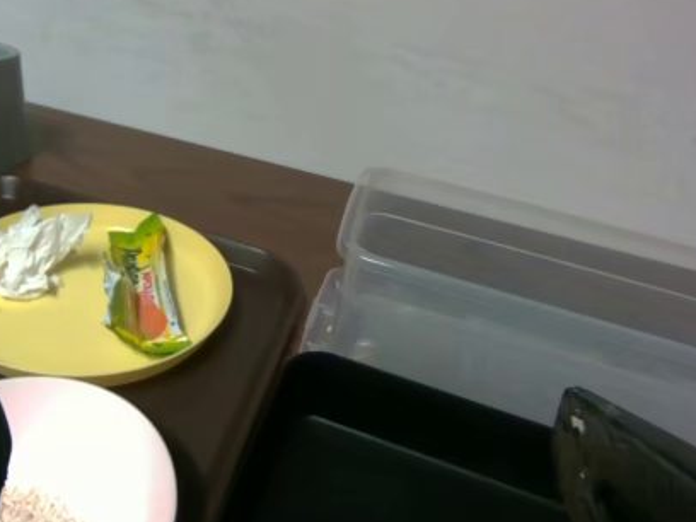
the white bowl at (x=91, y=452) lateral offset from jaws ... 79 mm left
Cam view up-or-down from the tool axis for the white bowl at (x=91, y=452) ... down
fingers to the tissue at (x=14, y=255) forward along the gripper's pointing direction ... 250 mm
